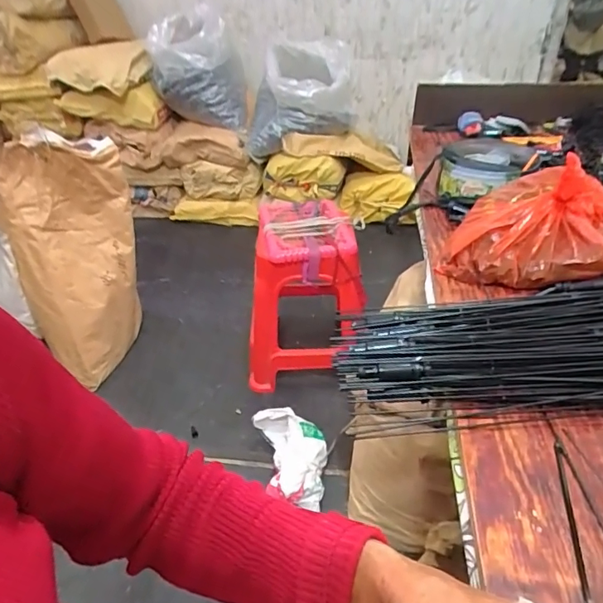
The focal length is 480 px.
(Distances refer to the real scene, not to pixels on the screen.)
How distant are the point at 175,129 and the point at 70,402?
248.2 centimetres

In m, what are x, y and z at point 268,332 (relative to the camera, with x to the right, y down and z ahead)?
(-0.103, 0.098, 1.501)

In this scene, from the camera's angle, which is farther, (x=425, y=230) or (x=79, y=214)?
(x=79, y=214)

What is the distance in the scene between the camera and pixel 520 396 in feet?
1.701

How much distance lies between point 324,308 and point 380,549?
1.590 metres

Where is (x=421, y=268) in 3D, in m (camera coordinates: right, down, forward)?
(0.285, -0.078, 1.138)

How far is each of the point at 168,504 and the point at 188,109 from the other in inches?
93.00

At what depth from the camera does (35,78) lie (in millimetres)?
2256

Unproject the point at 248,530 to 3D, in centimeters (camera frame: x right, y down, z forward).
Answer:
(-3.6, 15.5, 32.2)

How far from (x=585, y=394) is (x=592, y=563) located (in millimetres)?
180

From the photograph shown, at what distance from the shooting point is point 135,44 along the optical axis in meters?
2.329

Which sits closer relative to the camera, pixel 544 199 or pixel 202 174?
pixel 544 199

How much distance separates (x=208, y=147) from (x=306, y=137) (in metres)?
0.497

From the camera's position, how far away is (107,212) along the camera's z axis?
1.538m

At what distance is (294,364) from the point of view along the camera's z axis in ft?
4.981

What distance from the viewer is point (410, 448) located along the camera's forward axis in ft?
3.178

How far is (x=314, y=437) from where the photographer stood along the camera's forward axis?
51.72 inches

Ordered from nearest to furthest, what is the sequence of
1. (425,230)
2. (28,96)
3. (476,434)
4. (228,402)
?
(476,434)
(425,230)
(228,402)
(28,96)

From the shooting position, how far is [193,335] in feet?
6.149

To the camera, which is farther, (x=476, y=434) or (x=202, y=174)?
(x=202, y=174)

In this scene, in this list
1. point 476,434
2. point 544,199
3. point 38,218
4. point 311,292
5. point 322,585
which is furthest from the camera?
point 311,292

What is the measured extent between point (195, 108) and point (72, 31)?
0.681 meters

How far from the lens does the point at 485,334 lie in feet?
1.907
